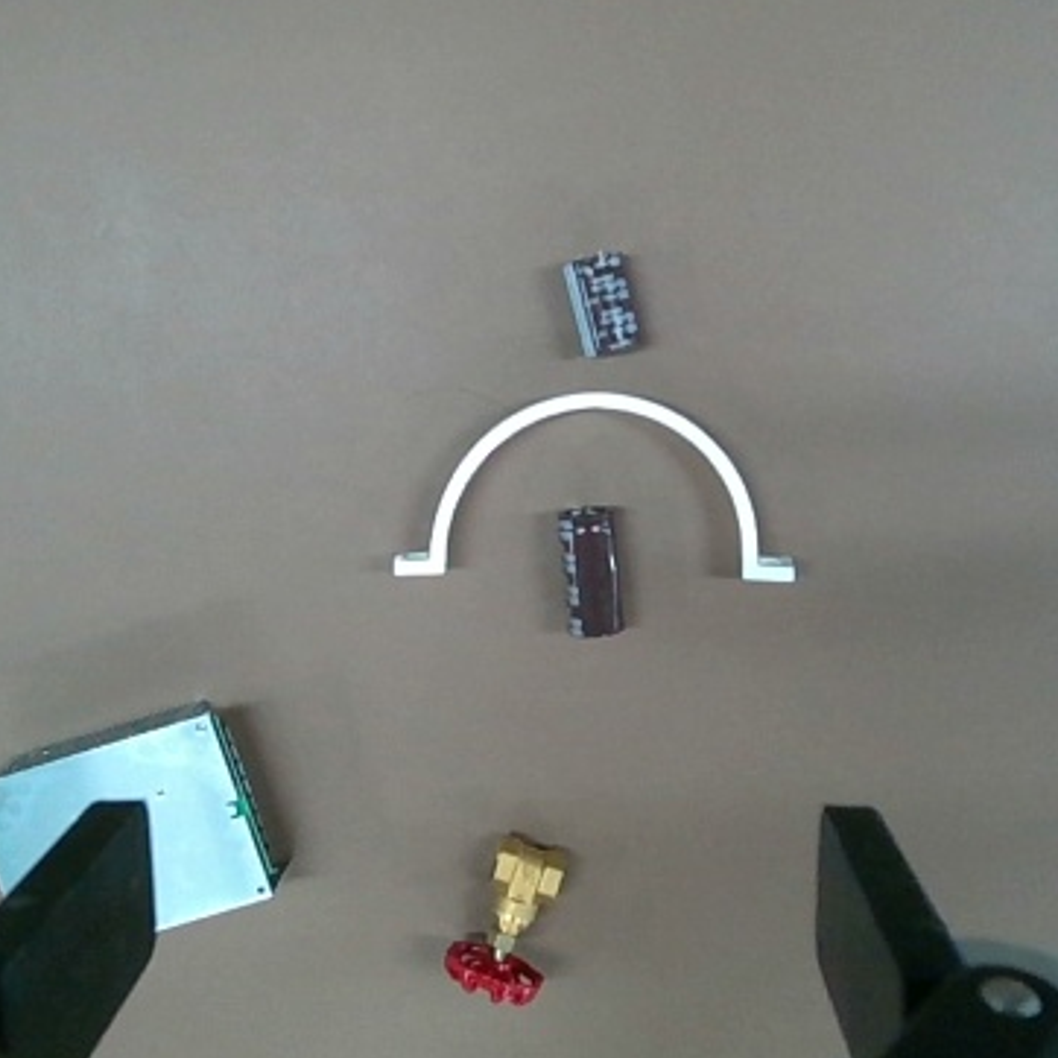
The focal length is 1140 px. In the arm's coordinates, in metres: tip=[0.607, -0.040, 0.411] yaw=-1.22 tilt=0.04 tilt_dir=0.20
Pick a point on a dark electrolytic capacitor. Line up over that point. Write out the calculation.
Dark electrolytic capacitor: at (588, 530)
Spot straight below the gripper: (532, 522)
Offset right in the image ≈ 0.028 m
Offset up in the image ≈ -0.001 m
Image right, in the arm's axes = (cos(yaw), sin(yaw)) = (cos(-1.22), sin(-1.22)) = (0.344, -0.939)
Image up, in the arm's axes = (-sin(yaw), cos(yaw)) = (0.939, 0.344)
Move = offset right · image right + offset up · image up = 0.028 · (0.344, -0.939) + (-0.001) · (0.939, 0.344) = (0.009, -0.027) m
New position = tip + move = (0.607, -0.040) + (0.009, -0.027) = (0.616, -0.067) m
Length of the move = √(0.009² + (-0.027)²) = 0.028 m
Lined up before moving (within 0.02 m)? 0.028 ≥ 0.02, so no
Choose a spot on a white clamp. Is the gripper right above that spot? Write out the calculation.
White clamp: at (413, 565)
Spot straight below the gripper: (532, 522)
Offset right in the image ≈ -0.058 m
Offset up in the image ≈ -0.017 m
Image right, in the arm's axes = (cos(yaw), sin(yaw)) = (cos(-1.22), sin(-1.22)) = (0.344, -0.939)
Image up, in the arm's axes = (-sin(yaw), cos(yaw)) = (0.939, 0.344)
Move = offset right · image right + offset up · image up = -0.058 · (0.344, -0.939) + (-0.017) · (0.939, 0.344) = (-0.036, 0.049) m
New position = tip + move = (0.607, -0.040) + (-0.036, 0.049) = (0.571, 0.009) m
Length of the move = √((-0.036)² + 0.049²) = 0.061 m
Lined up (within 0.02 m)? 0.061 ≥ 0.02, so no
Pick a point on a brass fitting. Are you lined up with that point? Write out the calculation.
Brass fitting: at (530, 872)
Spot straight below the gripper: (532, 522)
Offset right in the image ≈ -0.004 m
Offset up in the image ≈ -0.176 m
Image right, in the arm's axes = (cos(yaw), sin(yaw)) = (cos(-1.22), sin(-1.22)) = (0.344, -0.939)
Image up, in the arm's axes = (-sin(yaw), cos(yaw)) = (0.939, 0.344)
Move = offset right · image right + offset up · image up = -0.004 · (0.344, -0.939) + (-0.176) · (0.939, 0.344) = (-0.167, -0.057) m
New position = tip + move = (0.607, -0.040) + (-0.167, -0.057) = (0.440, -0.097) m
Length of the move = √((-0.167)² + (-0.057)²) = 0.176 m
Lined up (within 0.02 m)? 0.176 ≥ 0.02, so no
